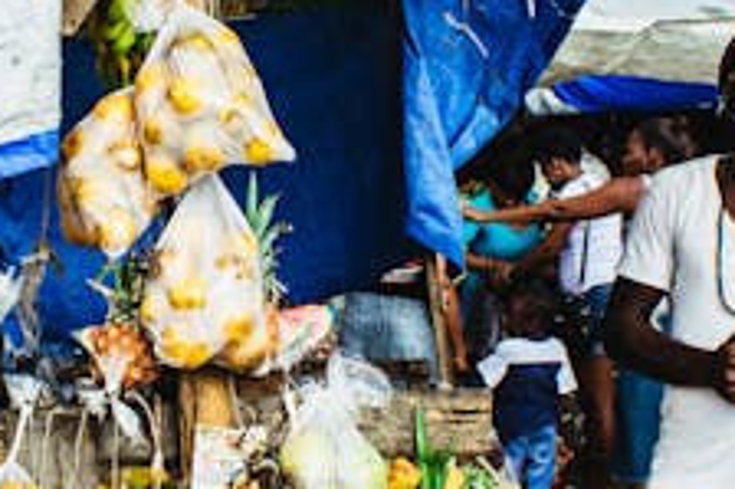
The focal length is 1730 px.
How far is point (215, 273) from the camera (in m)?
3.133
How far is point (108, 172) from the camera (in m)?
3.270
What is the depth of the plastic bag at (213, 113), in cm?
316.6
